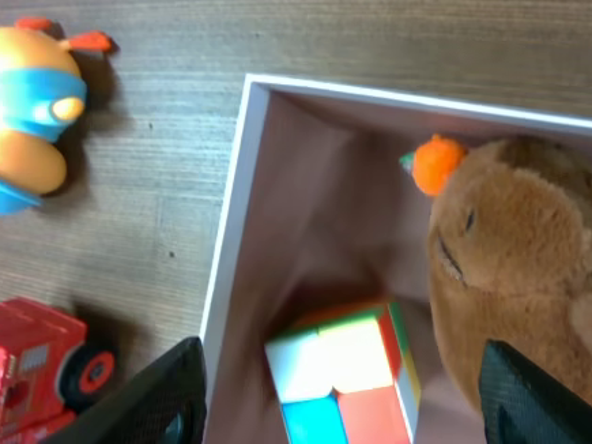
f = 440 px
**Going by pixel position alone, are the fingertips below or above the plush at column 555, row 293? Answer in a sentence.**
In the shot, the fingertips are below the plush at column 555, row 293.

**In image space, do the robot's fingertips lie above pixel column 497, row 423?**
Yes.

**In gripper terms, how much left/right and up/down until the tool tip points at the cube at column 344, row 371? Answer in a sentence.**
I'd say 0.001 metres left and 0.062 metres down.

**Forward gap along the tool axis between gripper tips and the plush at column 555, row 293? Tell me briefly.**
About 0.039 metres.

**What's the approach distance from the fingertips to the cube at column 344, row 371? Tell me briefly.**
Close to 0.057 metres.

